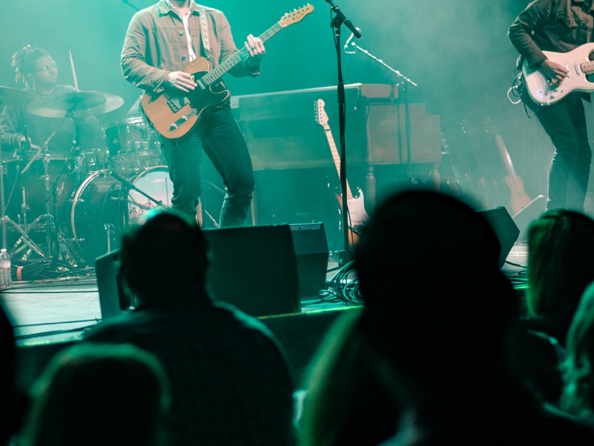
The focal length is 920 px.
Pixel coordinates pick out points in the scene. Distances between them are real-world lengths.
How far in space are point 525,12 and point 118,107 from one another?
3954 mm

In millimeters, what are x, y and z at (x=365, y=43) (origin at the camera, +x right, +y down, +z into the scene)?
(779, -2080, 10596)

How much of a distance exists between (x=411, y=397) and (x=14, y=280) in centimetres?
688

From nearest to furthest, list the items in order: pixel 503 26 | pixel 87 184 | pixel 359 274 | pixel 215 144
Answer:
pixel 359 274
pixel 215 144
pixel 87 184
pixel 503 26

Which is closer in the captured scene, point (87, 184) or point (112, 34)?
point (87, 184)

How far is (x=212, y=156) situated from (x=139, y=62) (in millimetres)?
867

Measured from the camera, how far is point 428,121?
8962 mm

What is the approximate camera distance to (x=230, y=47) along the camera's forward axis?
6.39 meters

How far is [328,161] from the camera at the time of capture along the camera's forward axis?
850 cm

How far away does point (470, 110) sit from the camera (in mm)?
10739

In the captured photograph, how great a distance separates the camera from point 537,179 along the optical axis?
1042 cm

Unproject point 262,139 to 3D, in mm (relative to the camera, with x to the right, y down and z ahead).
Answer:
(-336, -811, 8884)

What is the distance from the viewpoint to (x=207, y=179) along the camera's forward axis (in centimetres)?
930

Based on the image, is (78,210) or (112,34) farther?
(112,34)

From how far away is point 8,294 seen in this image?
6468 mm

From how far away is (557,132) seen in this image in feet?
23.2

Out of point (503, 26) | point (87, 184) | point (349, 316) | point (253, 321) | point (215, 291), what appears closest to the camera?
point (349, 316)

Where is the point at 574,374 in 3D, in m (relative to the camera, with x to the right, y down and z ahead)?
(0.66, 0.36, 2.36)

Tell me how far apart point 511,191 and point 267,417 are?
27.8ft

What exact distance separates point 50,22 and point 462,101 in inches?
198

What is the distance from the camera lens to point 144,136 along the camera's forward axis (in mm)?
8600

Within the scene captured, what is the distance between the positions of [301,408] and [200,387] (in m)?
0.82

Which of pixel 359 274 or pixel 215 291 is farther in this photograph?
pixel 215 291
